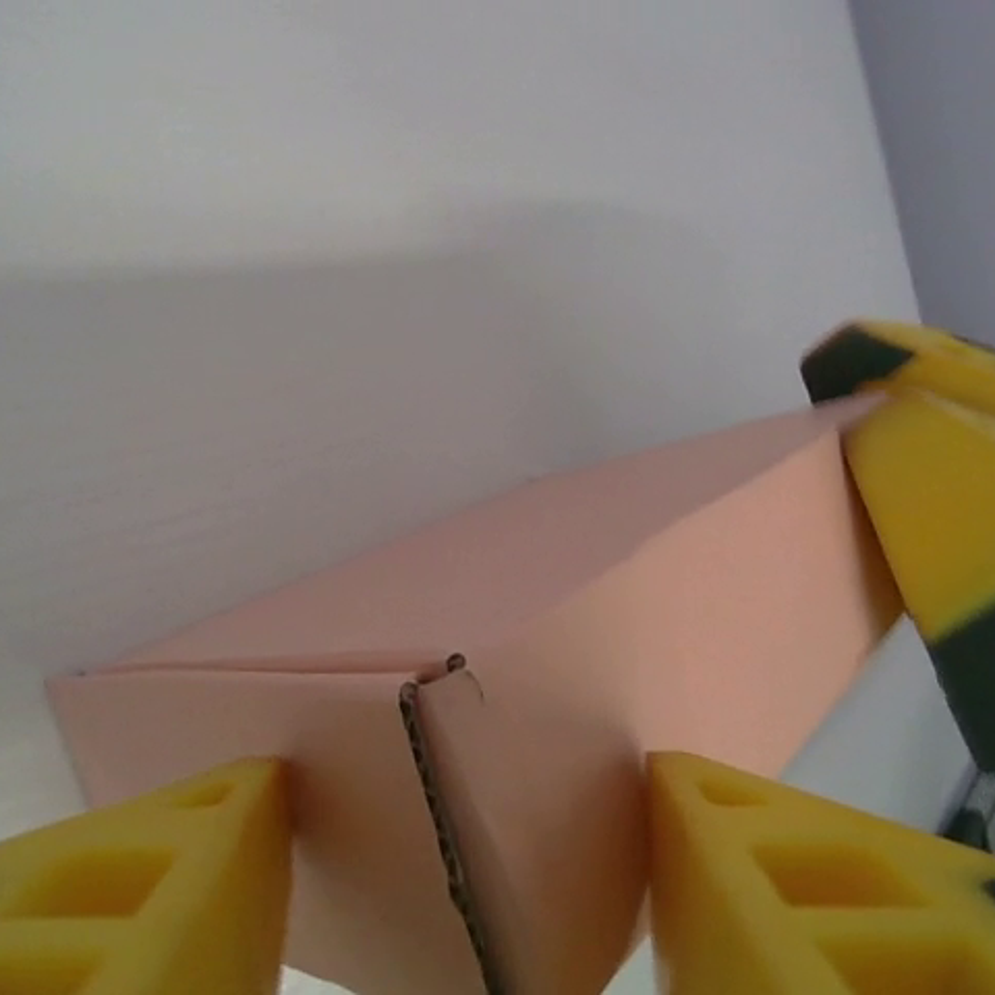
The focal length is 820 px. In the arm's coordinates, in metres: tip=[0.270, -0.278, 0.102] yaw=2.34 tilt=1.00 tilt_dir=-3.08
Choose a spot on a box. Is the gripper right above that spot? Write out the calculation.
Box: at (604, 602)
Where the gripper would land: (447, 799)
Offset right in the image ≈ 0.010 m
Offset up in the image ≈ 0.022 m
Image right, in the arm's axes = (cos(yaw), sin(yaw)) = (cos(2.34), sin(2.34)) = (-0.696, 0.718)
Image up, in the arm's axes = (-sin(yaw), cos(yaw)) = (-0.718, -0.696)
Move = offset right * image right + offset up * image up = 0.010 * (-0.696, 0.718) + 0.022 * (-0.718, -0.696) = (-0.023, -0.008) m
Target = tip + move = (0.270, -0.278) + (-0.023, -0.008) = (0.247, -0.286) m
Length of the move = sqrt((-0.023)^2 + (-0.008)^2) = 0.024 m
Lined up (within 0.02 m)? 0.024 >= 0.02, so no
